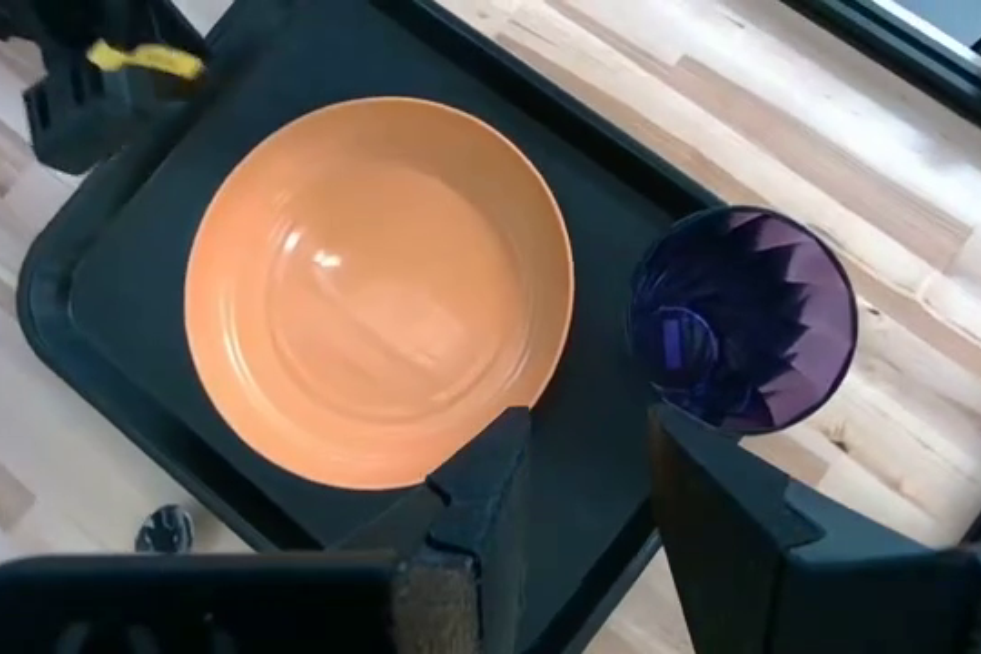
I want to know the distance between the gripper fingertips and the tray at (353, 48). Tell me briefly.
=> The tray lies roughly 16.3 inches from the fingertips.
